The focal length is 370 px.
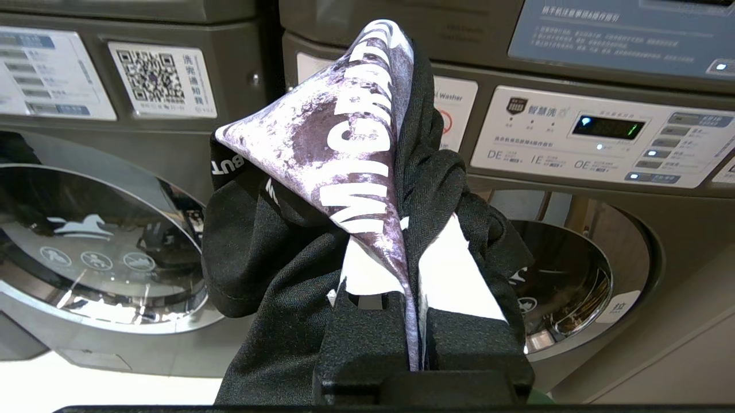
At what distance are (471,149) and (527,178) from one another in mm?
84

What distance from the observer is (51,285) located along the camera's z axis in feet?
2.502

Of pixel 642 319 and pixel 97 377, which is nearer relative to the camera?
pixel 642 319

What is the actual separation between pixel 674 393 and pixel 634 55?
0.868 meters

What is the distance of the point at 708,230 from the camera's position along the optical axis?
523 mm

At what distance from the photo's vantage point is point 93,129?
46.7 centimetres

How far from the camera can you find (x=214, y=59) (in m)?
0.411

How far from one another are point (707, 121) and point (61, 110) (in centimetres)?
72.8

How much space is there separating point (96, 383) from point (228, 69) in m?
1.107

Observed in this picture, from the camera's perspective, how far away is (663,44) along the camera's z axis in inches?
13.33

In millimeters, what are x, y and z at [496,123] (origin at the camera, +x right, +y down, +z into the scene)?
(137, -89, 406)

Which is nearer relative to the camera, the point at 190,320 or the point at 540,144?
the point at 540,144

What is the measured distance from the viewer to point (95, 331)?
87.9 centimetres

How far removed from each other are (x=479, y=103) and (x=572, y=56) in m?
0.092

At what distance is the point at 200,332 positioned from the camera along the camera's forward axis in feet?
2.850

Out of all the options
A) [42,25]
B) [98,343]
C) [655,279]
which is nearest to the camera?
[42,25]

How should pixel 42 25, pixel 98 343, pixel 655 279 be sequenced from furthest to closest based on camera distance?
pixel 98 343 → pixel 655 279 → pixel 42 25

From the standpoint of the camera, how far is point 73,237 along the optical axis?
64.5 cm

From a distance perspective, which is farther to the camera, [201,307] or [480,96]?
[201,307]

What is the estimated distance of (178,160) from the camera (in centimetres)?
50.9

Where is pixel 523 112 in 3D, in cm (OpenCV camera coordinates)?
(16.1, -9.9, 39.4)

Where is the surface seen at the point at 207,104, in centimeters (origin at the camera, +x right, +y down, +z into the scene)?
(-19.5, -12.2, 44.9)

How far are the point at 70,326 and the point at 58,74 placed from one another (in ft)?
2.335
